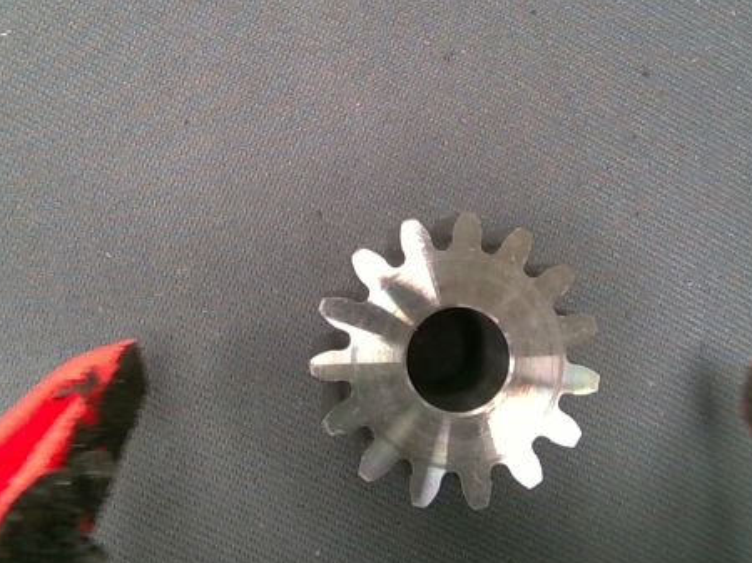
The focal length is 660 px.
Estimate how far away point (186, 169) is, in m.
0.120
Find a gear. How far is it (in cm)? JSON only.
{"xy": [443, 403], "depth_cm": 9.9}
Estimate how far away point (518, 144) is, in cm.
12.5
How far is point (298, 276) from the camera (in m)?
0.120
